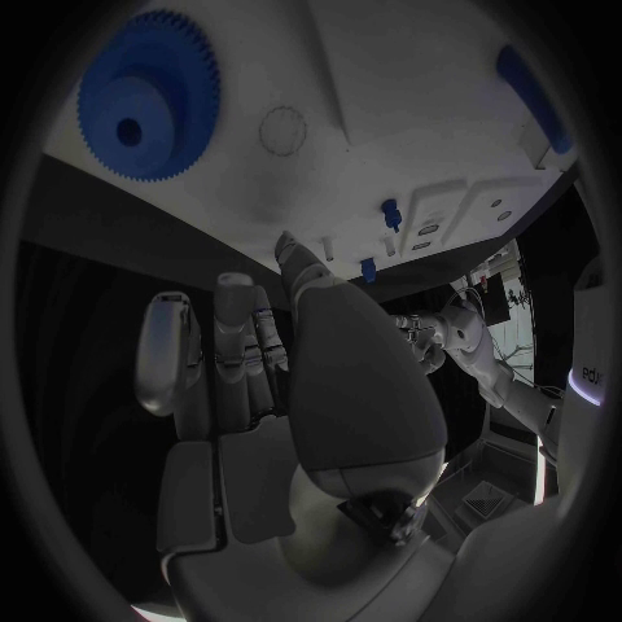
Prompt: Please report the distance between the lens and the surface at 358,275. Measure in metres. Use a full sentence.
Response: The surface at 358,275 is at a depth of 0.290 metres.

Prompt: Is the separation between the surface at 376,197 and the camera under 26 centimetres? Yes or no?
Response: yes

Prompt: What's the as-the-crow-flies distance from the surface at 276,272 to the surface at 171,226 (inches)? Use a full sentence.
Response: In the real scene, the surface at 276,272 and the surface at 171,226 are separated by 5.4 inches, point to point.

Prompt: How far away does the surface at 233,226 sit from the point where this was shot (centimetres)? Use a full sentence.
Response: In this image, the depth of the surface at 233,226 is roughly 12.0 centimetres.

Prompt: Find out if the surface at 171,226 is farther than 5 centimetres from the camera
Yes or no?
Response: yes

